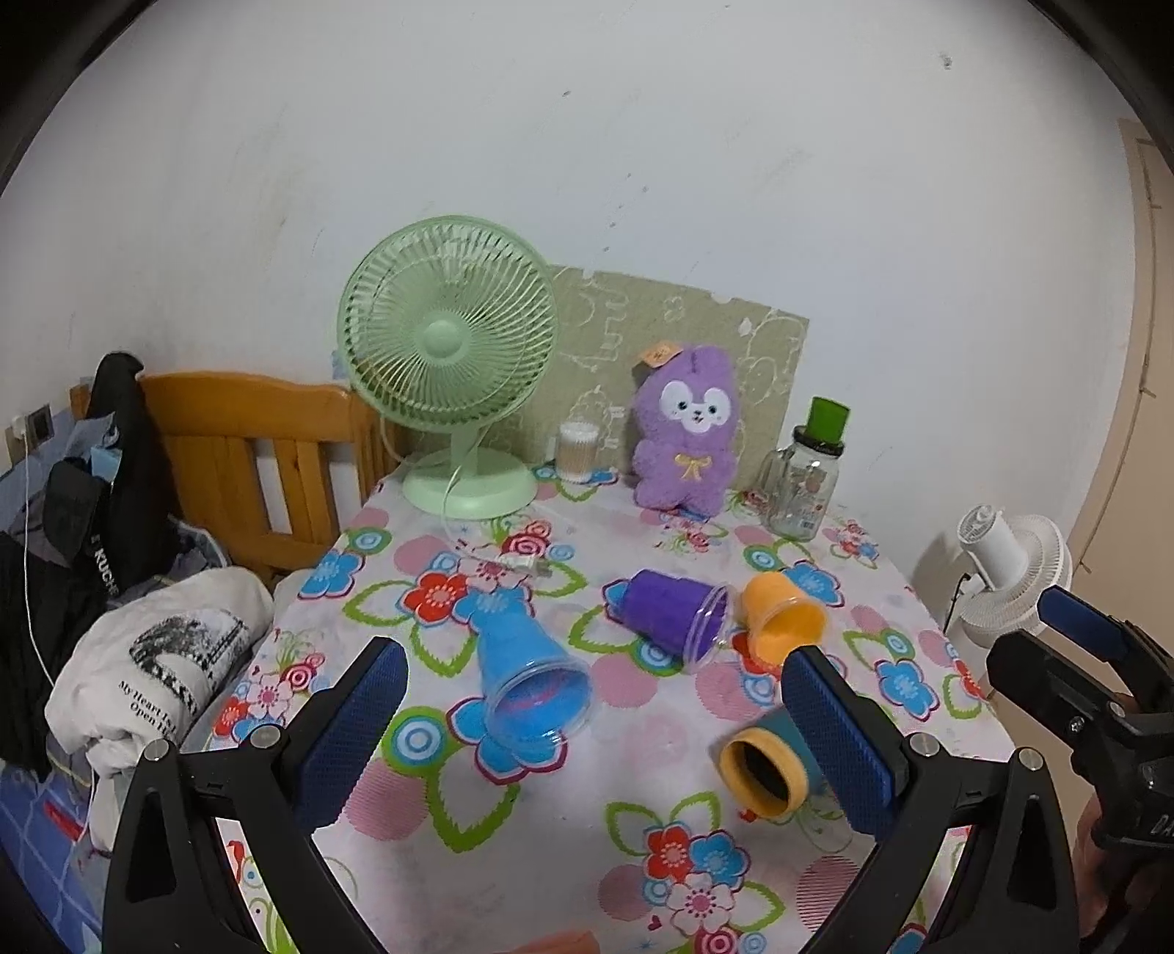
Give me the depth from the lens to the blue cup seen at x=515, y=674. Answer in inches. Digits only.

10

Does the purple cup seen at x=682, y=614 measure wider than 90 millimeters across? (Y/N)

N.

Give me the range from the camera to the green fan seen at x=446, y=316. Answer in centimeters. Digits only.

36

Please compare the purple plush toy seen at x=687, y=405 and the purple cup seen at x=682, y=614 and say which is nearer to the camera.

purple cup

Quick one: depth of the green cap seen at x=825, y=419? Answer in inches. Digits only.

19

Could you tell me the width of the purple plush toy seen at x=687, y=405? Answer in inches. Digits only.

5

